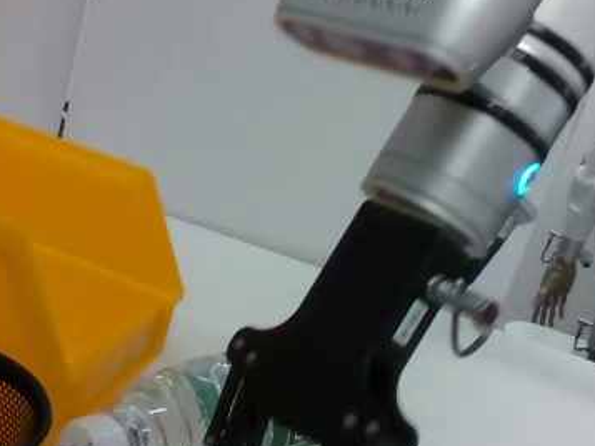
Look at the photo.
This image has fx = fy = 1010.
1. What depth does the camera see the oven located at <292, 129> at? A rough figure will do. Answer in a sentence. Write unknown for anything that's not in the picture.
unknown
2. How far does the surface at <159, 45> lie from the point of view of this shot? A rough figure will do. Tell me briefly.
84cm.
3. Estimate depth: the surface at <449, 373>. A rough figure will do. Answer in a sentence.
Its depth is about 71cm.
